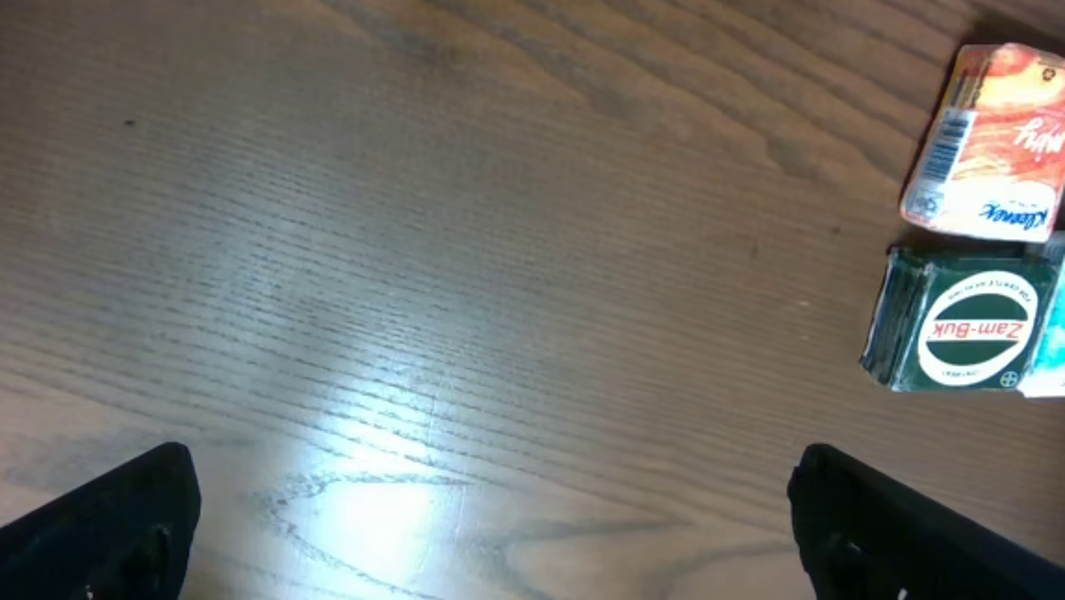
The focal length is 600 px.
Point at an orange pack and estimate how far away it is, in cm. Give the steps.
Position in the image: (986, 188)
Edges: (970, 234), (1031, 49)
Size in pixels = √((1031 - 970)² + (234 - 49)²) = 195 px
True size ≈ 7.2 cm
Distance = focal length × true size / size in pixels = 600 × 7.2 / 195 = 22.2 cm
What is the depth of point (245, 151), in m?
0.237
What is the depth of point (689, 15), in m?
0.236
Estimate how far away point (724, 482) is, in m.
0.307
